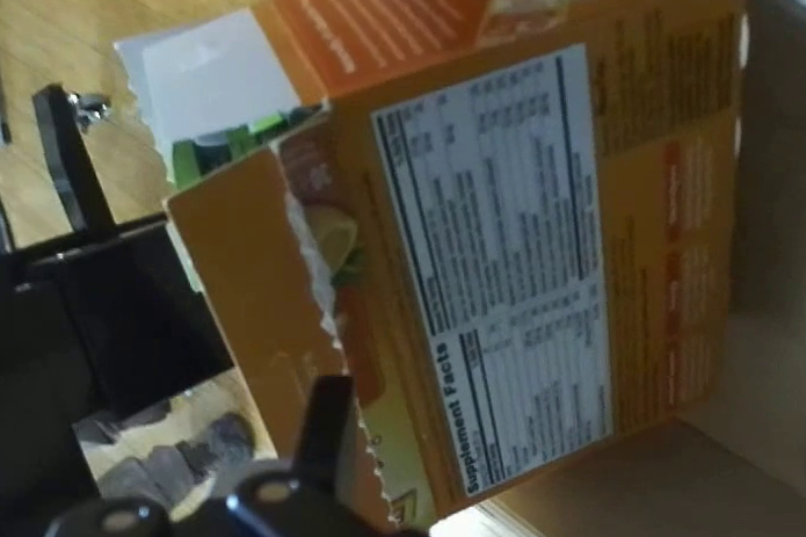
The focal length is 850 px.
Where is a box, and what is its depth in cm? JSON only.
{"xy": [445, 127], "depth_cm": 18.1}
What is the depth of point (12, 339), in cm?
43.9
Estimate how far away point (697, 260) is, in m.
0.231
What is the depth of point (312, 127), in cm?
17.2
